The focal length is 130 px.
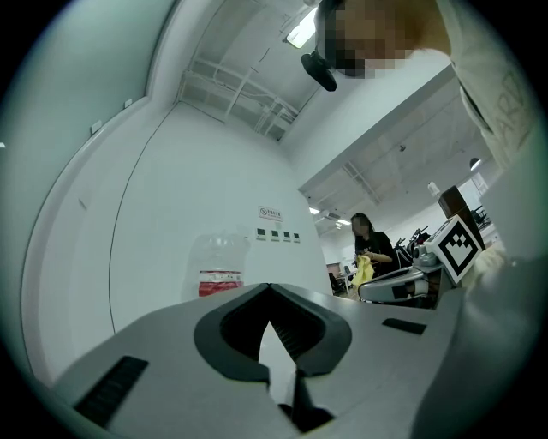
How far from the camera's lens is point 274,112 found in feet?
5.830

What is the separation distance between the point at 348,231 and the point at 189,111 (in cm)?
713.8

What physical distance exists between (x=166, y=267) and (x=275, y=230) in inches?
33.18

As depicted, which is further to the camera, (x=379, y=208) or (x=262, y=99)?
(x=379, y=208)

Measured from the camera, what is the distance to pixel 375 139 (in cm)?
108.3

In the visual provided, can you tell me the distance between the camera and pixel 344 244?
6.168m

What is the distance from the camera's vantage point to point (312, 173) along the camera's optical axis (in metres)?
1.581

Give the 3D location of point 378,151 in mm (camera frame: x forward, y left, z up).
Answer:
(2790, -2998, 1891)

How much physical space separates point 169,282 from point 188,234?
0.288m

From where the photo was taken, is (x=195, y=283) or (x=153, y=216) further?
(x=153, y=216)

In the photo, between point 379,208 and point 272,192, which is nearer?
point 272,192

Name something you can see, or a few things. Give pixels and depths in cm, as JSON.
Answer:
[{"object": "bottle", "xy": [221, 266], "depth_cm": 48.7}]

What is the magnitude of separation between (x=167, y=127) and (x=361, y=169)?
15.019ft

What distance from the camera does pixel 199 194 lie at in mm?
840

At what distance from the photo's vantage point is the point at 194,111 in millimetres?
1233

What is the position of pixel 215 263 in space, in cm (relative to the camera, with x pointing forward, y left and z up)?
(48.1, 23.1, -18.3)

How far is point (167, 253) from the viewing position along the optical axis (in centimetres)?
56.1

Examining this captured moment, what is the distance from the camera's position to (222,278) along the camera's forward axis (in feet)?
1.528
